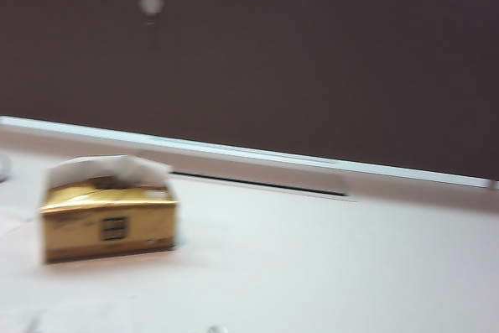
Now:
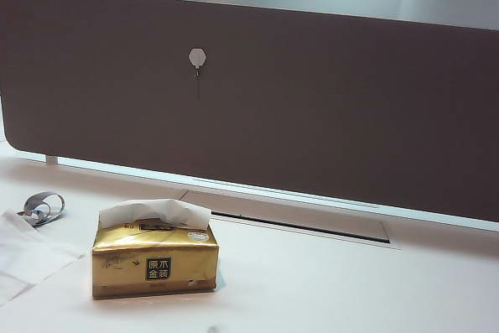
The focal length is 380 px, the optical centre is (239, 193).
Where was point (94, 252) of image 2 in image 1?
[43, 214]
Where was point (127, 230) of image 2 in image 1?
[79, 189]
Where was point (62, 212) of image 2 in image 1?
[5, 174]
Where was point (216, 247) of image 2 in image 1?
[176, 205]
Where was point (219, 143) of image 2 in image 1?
[175, 99]
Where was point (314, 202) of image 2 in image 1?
[275, 159]
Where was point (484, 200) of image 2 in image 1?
[436, 152]
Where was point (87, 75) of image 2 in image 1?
[25, 23]
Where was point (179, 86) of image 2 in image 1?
[129, 36]
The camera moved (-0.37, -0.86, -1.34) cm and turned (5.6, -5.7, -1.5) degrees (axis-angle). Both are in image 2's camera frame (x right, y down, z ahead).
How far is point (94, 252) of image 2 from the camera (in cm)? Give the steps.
Same point in image 1: (43, 214)
Lens distortion: small
With the camera's turn undone = (43, 214) rotated by (-5.6, 5.7, 1.5) degrees = (86, 245)
Parallax in x = 86 - 94 = -8 px, too small to triangulate
Estimated depth ≈ 39.1 cm
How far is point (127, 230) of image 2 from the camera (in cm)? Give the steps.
Same point in image 1: (79, 189)
Lens distortion: small
With the camera's turn undone = (79, 189) rotated by (-5.6, 5.7, 1.5) degrees = (121, 222)
Parallax in y = 222 - 230 = -8 px, too small to triangulate
Estimated depth ≈ 42.6 cm
